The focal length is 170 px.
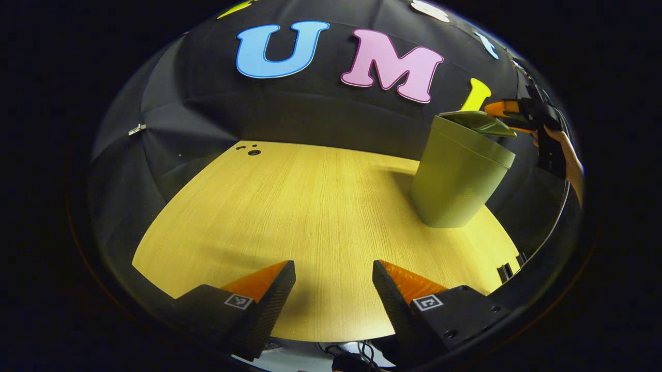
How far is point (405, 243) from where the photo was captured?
0.319m

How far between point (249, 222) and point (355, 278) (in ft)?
0.814

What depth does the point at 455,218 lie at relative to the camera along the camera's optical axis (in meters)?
0.339

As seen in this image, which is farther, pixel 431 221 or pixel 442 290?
pixel 431 221

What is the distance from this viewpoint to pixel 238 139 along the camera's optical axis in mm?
639

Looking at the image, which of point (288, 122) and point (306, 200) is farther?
point (288, 122)

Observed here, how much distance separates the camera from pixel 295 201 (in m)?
0.405

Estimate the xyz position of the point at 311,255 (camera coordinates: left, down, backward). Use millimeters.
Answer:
(35, 134, -283)

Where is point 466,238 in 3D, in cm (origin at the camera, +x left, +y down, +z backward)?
(-38.1, 15.2, -33.2)

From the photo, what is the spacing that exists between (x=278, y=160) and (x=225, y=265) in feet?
1.471

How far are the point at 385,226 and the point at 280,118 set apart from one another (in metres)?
0.571

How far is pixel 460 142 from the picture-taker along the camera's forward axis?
0.795 ft

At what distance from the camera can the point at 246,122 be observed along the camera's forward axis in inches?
22.65

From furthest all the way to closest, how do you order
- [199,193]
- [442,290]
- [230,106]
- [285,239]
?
[230,106] > [199,193] > [285,239] > [442,290]

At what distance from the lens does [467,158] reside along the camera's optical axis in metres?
0.232

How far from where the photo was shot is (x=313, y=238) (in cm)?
31.8

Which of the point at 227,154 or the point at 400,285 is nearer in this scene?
the point at 400,285

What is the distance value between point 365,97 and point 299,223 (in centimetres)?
52.1

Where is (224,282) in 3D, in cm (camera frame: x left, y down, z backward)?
(17.8, 17.4, -19.4)

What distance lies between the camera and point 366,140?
0.637 meters

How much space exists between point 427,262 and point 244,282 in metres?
0.329

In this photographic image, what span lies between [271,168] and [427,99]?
2.083 ft

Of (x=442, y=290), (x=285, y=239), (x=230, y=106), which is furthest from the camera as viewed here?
(x=230, y=106)
